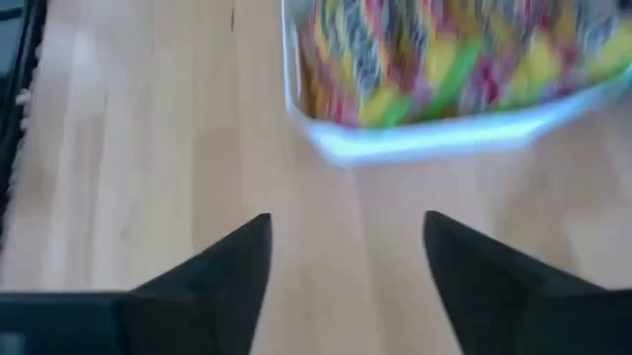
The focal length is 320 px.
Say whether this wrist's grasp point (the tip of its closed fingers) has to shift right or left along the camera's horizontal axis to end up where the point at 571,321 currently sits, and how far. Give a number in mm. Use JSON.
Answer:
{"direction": "right", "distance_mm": 30}

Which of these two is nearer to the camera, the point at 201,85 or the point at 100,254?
the point at 100,254

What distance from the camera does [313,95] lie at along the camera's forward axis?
0.237 metres

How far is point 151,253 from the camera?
0.266 meters

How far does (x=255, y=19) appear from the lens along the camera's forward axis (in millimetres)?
322

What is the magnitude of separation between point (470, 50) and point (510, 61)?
0.024 metres

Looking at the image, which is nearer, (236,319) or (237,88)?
(236,319)

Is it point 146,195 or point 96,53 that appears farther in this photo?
point 96,53

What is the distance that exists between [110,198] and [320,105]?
8.29 inches

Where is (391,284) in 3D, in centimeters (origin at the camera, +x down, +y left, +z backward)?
(7.7, -5.5, -23.0)

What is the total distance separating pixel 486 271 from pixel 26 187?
1.292ft

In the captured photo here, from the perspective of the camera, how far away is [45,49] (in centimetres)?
35.8

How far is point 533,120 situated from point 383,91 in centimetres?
11.2

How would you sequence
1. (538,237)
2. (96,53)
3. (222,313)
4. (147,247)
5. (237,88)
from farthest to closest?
(96,53), (237,88), (147,247), (538,237), (222,313)

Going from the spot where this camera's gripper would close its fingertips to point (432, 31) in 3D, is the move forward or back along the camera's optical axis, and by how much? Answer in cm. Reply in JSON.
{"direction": "forward", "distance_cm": 6.0}

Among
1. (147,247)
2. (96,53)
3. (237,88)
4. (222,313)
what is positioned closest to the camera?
(222,313)

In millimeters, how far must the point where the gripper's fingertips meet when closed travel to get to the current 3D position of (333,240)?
140

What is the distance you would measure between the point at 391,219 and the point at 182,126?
20.5cm

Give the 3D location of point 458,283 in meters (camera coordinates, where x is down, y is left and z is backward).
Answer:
(0.028, -0.038, -0.084)

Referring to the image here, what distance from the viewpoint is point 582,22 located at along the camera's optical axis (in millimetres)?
160

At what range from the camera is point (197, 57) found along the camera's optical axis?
1.049ft

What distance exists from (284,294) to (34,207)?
10.00 inches

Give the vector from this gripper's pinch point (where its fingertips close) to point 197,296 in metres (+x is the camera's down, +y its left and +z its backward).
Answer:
(0.003, 0.031, 0.052)

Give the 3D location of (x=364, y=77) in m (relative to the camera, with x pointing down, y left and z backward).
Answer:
(-0.054, -0.027, -0.173)

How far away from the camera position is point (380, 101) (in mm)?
171

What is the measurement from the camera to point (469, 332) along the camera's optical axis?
80 millimetres

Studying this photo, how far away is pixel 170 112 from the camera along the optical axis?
0.305m
